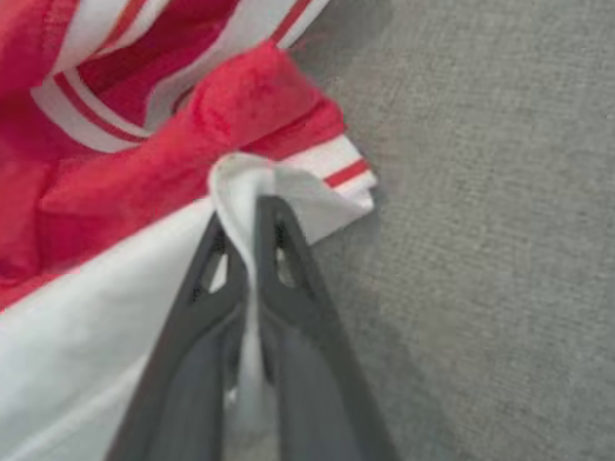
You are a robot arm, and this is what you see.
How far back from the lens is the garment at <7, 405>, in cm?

11.4 centimetres.

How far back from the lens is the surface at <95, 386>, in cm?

11.7 centimetres.

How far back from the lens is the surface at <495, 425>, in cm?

13.5 centimetres.

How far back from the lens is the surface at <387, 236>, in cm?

15.9 centimetres.

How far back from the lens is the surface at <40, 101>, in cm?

15.3 centimetres.

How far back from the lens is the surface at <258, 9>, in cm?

16.0 centimetres.

